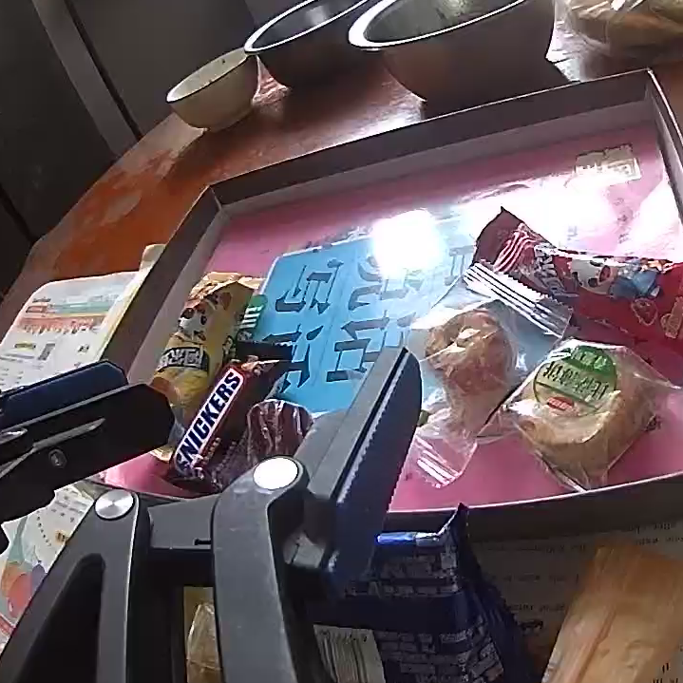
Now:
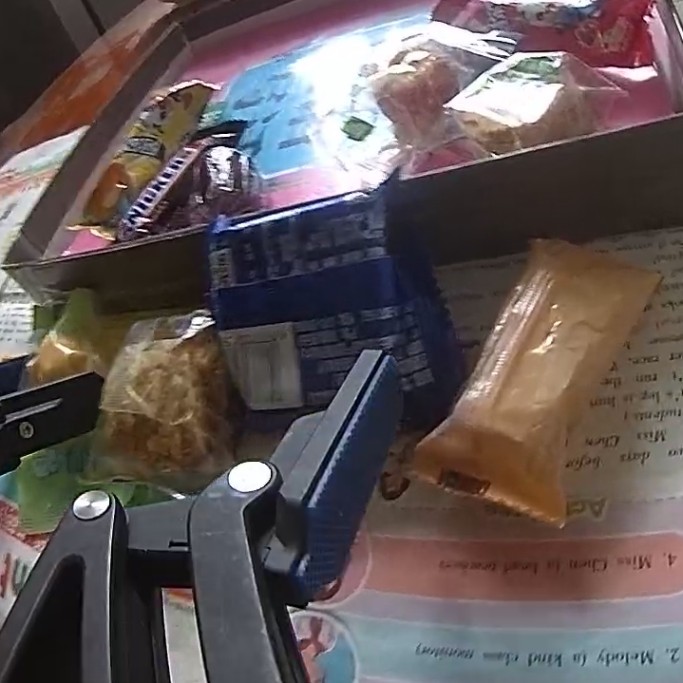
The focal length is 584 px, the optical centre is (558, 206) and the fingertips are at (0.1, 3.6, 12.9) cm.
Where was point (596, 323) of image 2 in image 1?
[650, 639]
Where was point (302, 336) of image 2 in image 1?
[384, 643]
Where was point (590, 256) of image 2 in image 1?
[642, 556]
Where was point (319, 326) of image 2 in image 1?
[399, 638]
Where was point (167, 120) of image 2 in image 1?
[208, 324]
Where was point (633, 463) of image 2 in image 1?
out of view
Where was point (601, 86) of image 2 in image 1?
[657, 381]
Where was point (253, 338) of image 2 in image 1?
[336, 635]
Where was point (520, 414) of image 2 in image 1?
out of view
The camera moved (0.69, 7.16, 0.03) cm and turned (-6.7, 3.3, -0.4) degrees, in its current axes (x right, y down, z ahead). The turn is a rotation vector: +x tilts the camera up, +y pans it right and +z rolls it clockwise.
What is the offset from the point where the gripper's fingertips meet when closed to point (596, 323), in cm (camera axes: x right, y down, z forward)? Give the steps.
Same point in image 1: (650, 639)
Lens distortion: too large to triangulate
Depth by eye ≈ 13.4 cm
Right of the camera = (x − centre x) × depth / focal length = (596 − 558) × 13.4 / 584 = 0.9 cm
Down from the camera = (y − centre y) × depth / focal length = (323 − 206) × 13.4 / 584 = 2.7 cm
From the fingertips = (right, down, depth) − fingertips = (0.9, 2.7, 13.4) − (0.1, 3.6, 12.9) = (0.8, -0.9, 0.5) cm
Between the fingers? maybe
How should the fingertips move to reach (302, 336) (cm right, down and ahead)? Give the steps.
Same point in image 1: (384, 643)
Lens distortion: too large to triangulate
Depth by eye ≈ 13.0 cm
Right of the camera ≈ -6.2 cm
Down from the camera ≈ 3.2 cm
From the fingertips = (right, down, depth) − fingertips = (-6.2, 3.2, 13.0) − (0.1, 3.6, 12.9) = (-6.3, -0.4, 0.1) cm
Between the fingers? no
